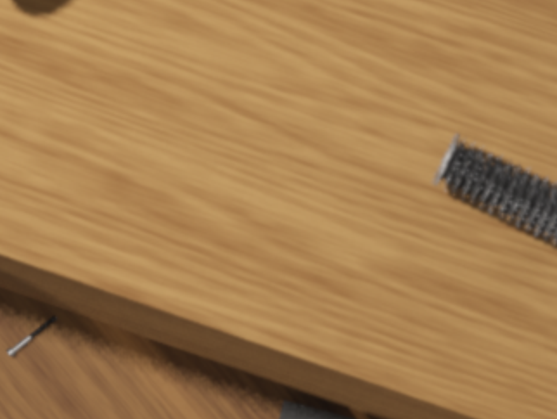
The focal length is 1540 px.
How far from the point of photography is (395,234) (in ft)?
1.374

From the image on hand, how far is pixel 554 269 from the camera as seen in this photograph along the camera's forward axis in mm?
417

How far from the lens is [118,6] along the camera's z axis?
1.403 feet

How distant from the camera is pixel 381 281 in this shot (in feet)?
1.368

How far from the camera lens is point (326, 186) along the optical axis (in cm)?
42.1
